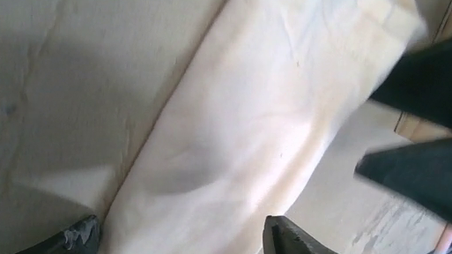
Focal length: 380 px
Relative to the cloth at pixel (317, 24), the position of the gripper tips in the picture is lower.
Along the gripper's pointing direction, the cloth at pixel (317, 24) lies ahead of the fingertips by 68 mm.
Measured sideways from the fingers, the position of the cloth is 54 mm right.
